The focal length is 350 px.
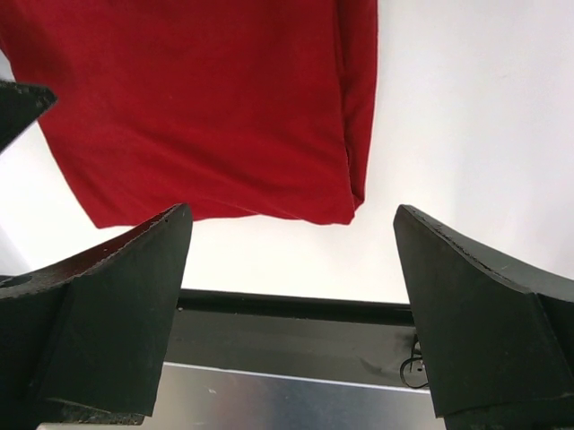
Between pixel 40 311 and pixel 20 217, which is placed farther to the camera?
pixel 20 217

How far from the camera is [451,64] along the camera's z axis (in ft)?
0.780

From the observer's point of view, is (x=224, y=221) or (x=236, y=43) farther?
(x=224, y=221)

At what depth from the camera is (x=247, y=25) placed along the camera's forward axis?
0.742ft

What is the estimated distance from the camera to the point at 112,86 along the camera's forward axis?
25.7cm

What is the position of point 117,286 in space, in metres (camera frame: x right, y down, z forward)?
(-0.046, 0.022, 0.090)

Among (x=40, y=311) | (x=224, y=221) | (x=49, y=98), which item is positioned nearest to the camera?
(x=40, y=311)

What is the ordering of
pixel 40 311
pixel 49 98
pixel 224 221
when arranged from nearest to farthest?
1. pixel 40 311
2. pixel 49 98
3. pixel 224 221

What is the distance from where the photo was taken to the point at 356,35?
0.213 metres

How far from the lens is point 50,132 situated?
292mm

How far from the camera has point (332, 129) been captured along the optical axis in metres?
0.244

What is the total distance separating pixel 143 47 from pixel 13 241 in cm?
30.5

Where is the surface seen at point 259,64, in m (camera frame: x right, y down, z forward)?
(-0.020, -0.098, 0.236)

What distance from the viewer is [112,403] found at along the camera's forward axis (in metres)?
0.088

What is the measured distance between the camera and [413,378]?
372 mm

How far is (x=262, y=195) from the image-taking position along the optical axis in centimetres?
26.7

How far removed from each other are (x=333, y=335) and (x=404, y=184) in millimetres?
190

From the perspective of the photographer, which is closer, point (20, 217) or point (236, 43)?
point (236, 43)

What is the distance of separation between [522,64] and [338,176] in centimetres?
14.7

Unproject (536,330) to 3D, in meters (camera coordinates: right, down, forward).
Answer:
(0.048, 0.024, 0.064)

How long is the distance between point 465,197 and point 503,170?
0.114ft

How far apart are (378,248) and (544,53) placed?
0.190 meters

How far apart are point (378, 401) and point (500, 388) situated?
0.388 meters
